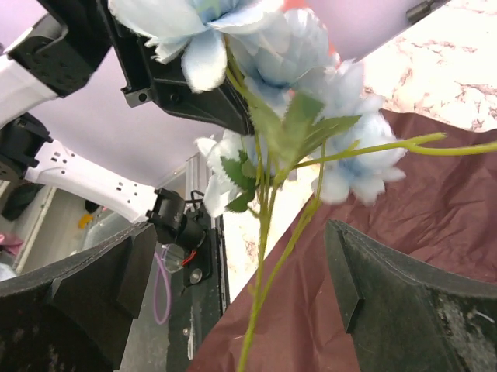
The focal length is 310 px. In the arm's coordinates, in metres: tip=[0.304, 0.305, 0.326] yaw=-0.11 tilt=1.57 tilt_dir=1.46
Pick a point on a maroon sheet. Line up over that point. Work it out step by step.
Maroon sheet: pixel (436, 216)
Going straight down, the gripper lands at: (394, 348)
Error right in the image ≈ 0.097 m
Error up in the image ≈ 0.143 m
Image right, in the arm's axes = (cos(yaw), sin(yaw)) = (cos(-0.11), sin(-0.11)) = (0.994, -0.110)
Image up, in the arm's axes = (-sin(yaw), cos(yaw)) = (0.110, 0.994)
Move = error right * image right + error up * image up = 0.097 * (0.994, -0.110) + 0.143 * (0.110, 0.994) = (0.112, 0.131) m
New position = tip + move = (0.304, 0.305) + (0.112, 0.131) = (0.416, 0.436) m
Length of the move = sqrt(0.112^2 + 0.131^2) = 0.172 m
Lined up to begin with (within 0.02 m)? 0.172 >= 0.02, so no
